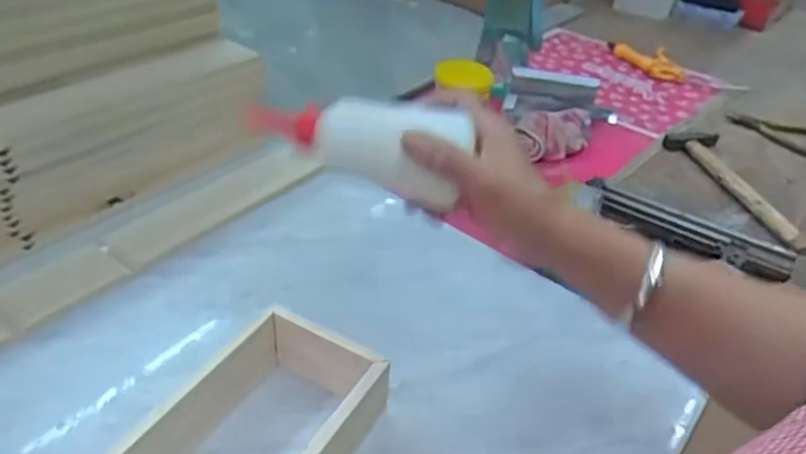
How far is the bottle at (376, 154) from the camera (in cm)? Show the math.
Edges: (249, 115), (455, 185)
Physical span across the view ≈ 14.6 cm
Apparent span = √((455 − 249)² + (185 − 115)²) = 218 px
Focal length ≈ 610 px
Distance from the camera = focal length × physical span ÷ apparent span = 610 × 14.6 ÷ 218 = 40.9 cm
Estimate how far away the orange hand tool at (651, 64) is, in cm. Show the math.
Edges: (610, 42), (681, 82)
Physical span across the view ≈ 14.0 cm
Apparent span = √((681 − 610)² + (82 − 42)²) = 81 px
Distance from the camera = focal length × physical span ÷ apparent span = 610 × 14.0 ÷ 81 = 105.4 cm
